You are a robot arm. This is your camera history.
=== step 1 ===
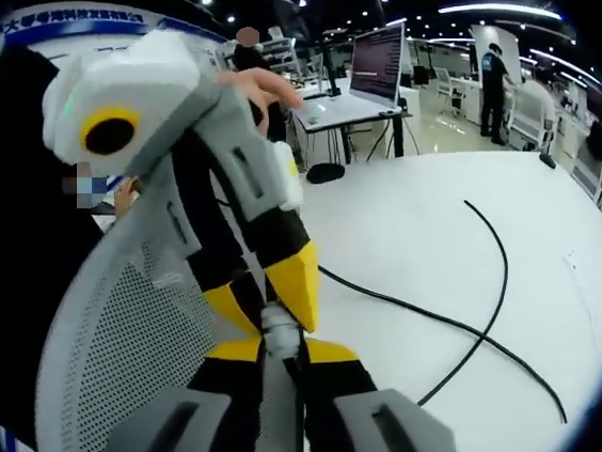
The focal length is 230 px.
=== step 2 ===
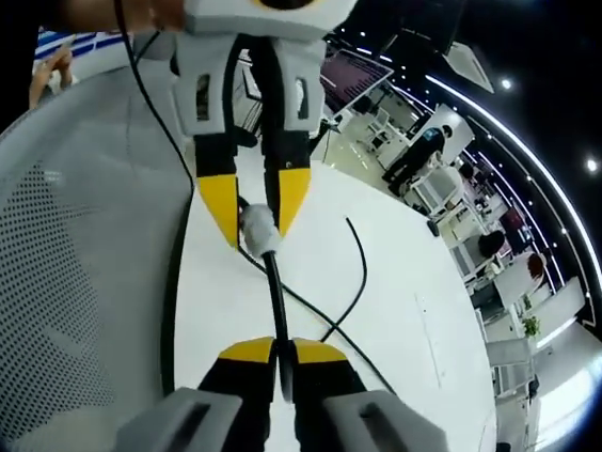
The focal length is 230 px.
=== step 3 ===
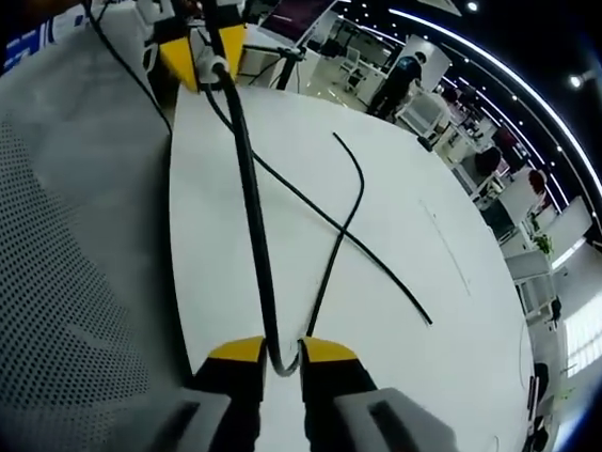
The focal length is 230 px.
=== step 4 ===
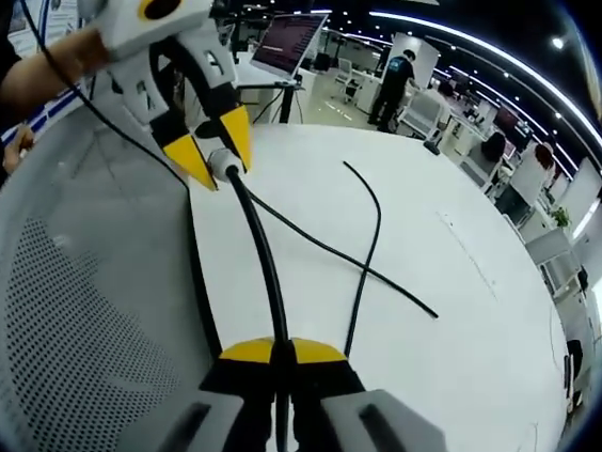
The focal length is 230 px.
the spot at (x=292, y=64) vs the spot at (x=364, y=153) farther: The spot at (x=364, y=153).
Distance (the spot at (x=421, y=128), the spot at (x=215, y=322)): 302.1 cm.
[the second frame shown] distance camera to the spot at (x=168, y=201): 32.7 cm.
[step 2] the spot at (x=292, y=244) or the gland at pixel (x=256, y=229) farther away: The spot at (x=292, y=244).
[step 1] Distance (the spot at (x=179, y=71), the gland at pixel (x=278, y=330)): 12.8 cm.
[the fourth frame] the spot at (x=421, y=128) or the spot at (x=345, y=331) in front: The spot at (x=345, y=331).
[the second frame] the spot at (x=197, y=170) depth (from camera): 10.3 cm.
